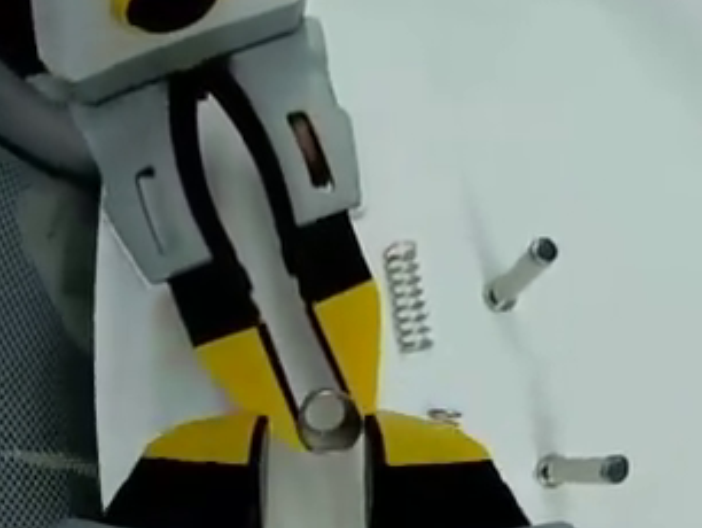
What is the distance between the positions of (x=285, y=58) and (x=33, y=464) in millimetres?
212

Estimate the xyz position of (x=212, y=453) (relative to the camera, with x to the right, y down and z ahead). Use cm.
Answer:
(-2.6, 3.8, 8.9)

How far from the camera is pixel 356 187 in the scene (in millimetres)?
147

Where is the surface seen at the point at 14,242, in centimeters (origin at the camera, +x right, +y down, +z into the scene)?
(-16.3, -0.7, 19.7)

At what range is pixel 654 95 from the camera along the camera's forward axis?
1.014 feet

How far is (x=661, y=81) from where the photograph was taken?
317mm

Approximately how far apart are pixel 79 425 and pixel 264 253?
135 millimetres

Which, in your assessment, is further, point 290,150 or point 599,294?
point 599,294

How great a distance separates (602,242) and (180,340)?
0.23 m

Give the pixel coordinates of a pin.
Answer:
[521, 272]

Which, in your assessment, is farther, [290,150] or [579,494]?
[579,494]

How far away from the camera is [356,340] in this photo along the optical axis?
0.15 metres

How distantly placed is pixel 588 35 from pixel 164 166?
1.162 feet

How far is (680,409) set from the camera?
0.21 metres

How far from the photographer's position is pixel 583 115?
0.963ft

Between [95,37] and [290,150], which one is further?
[290,150]

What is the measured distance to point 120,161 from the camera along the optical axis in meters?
0.13

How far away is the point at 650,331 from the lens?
234mm
